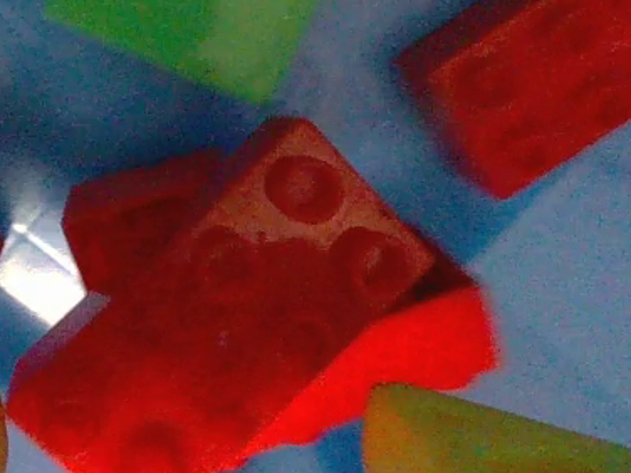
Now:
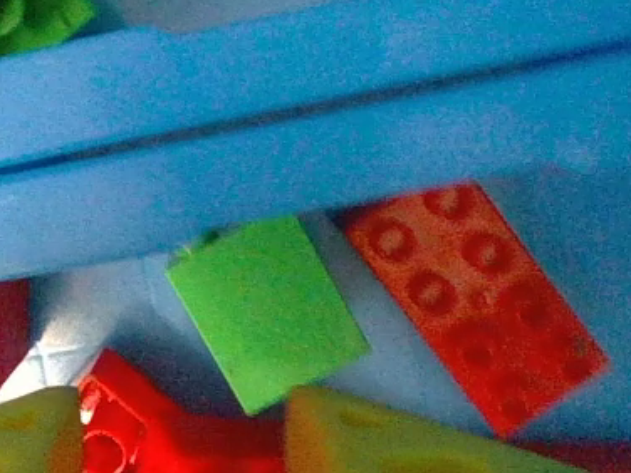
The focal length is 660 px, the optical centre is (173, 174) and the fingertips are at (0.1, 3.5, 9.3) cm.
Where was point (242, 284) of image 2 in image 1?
out of view
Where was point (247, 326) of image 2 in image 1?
[184, 9]
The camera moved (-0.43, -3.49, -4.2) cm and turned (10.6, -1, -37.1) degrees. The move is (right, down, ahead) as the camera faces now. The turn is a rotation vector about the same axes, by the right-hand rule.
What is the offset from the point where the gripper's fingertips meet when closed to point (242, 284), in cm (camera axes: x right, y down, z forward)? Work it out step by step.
Same point in image 1: out of view, so can't triangulate
Depth ≈ 14.5 cm
Right of the camera = (x - centre x) · depth / focal length = (242 - 173) · 14.5 / 660 = 1.5 cm
Down from the camera = (y - centre y) · depth / focal length = (284 - 174) · 14.5 / 660 = 2.4 cm
From the fingertips = (right, down, depth) - fingertips = (1.5, 2.4, 14.5) - (0.1, 3.5, 9.3) = (1.4, -1.1, 5.2) cm
Would the fingertips close on that exact spot? no
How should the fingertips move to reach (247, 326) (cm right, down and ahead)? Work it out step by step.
Same point in image 1: (184, 9)
Lens distortion: small
With the camera's turn undone = (184, 9) rotated by (-10.6, 1, 37.1) degrees = (252, 168)
Disparity in y = 168 - 326 = -158 px
Pixels from centre = 168 - 174 = -6 px
Depth = (focal length · move down - pixels from centre · move ahead) / disparity = (660 · (-3.49) - (-6) · (-4.2)) / (-158) = (-2303.4 - 25.2) / (-158) = -2328.6 / (-158) = 14.7 cm
Right of the camera = (x - centre x) · depth / focal length = (247 - 173) · 14.7 / 660 = 1.6 cm
Down from the camera = (y - centre y) · depth / focal length = (326 - 174) · 14.7 / 660 = 3.4 cm
From the fingertips = (right, down, depth) - fingertips = (1.6, 3.4, 14.7) - (0.1, 3.5, 9.3) = (1.5, -0.1, 5.4) cm
Would the fingertips close on that exact spot? no
